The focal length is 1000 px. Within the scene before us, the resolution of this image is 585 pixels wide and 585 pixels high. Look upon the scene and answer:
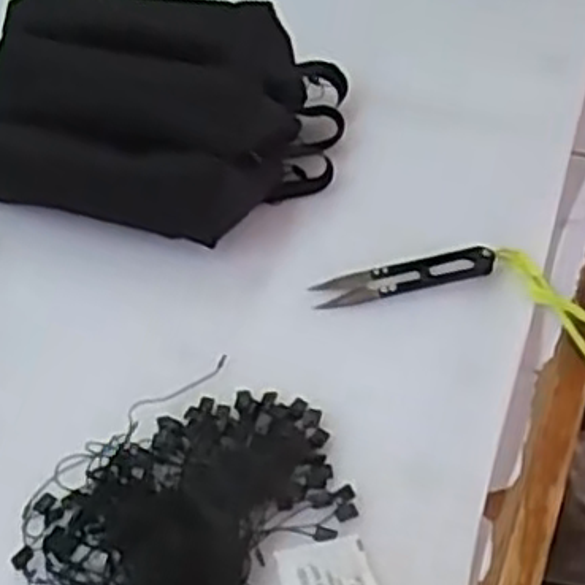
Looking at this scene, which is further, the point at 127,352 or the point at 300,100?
the point at 300,100

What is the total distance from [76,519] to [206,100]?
0.811 feet

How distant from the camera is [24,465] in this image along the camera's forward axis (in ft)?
1.595

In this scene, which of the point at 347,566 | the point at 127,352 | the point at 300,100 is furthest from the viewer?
the point at 300,100

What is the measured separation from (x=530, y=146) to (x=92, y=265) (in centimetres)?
31.3

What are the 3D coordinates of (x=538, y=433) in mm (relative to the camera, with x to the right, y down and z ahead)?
(125, 72, 515)

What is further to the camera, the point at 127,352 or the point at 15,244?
the point at 15,244

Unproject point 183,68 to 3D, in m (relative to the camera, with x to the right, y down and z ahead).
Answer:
(-0.063, -0.128, 0.571)

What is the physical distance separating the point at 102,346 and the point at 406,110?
0.912ft

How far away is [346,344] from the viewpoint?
538mm

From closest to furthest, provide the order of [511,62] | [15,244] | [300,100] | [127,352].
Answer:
[127,352] → [15,244] → [300,100] → [511,62]

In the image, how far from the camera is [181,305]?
21.58 inches

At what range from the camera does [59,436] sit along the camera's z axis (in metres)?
0.493

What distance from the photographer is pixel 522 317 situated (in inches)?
21.72

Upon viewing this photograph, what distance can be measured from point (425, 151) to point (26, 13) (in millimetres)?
274

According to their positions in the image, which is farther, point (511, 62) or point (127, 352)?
point (511, 62)

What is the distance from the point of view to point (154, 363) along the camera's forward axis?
526mm

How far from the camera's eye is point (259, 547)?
0.458 m

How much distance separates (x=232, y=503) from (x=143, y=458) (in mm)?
48

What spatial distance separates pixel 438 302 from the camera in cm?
56.2

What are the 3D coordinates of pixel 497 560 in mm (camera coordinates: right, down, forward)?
(94, 124, 467)

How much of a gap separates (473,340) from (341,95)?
0.675 feet

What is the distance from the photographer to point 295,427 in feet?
1.634
